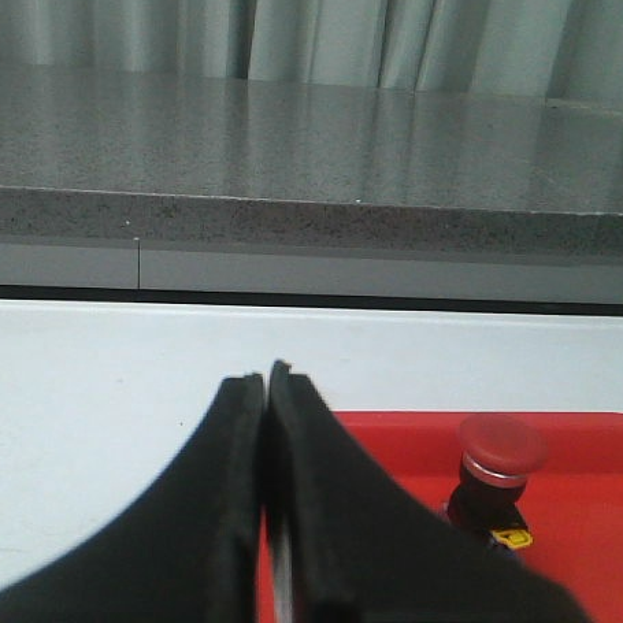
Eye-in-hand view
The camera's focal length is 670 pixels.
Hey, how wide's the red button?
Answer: That'd be about 36 mm.
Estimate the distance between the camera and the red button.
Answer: Close to 300 mm.
